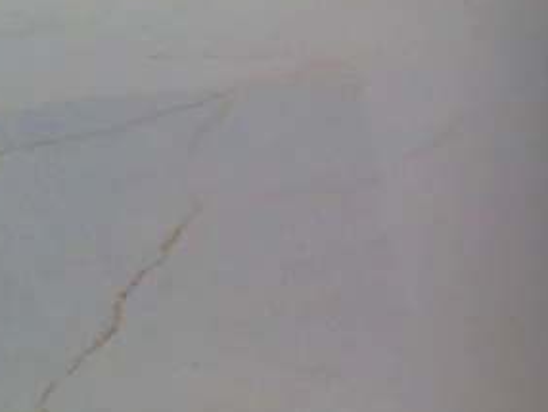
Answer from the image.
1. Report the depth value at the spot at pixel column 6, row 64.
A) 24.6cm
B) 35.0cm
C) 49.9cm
B)
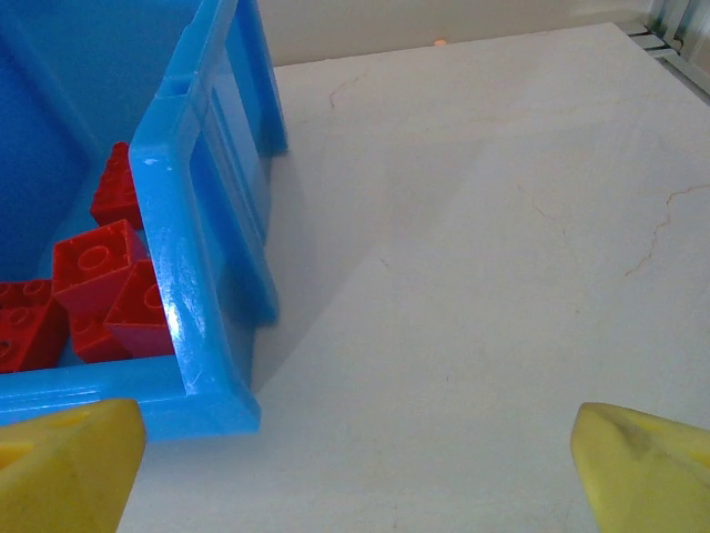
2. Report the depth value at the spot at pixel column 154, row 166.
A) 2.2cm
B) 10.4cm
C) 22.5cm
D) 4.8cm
B)
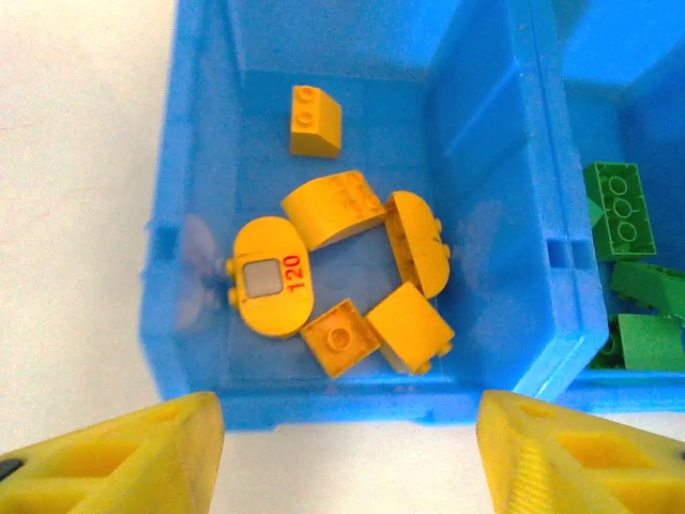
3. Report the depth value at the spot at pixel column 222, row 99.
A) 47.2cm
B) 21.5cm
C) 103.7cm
B)
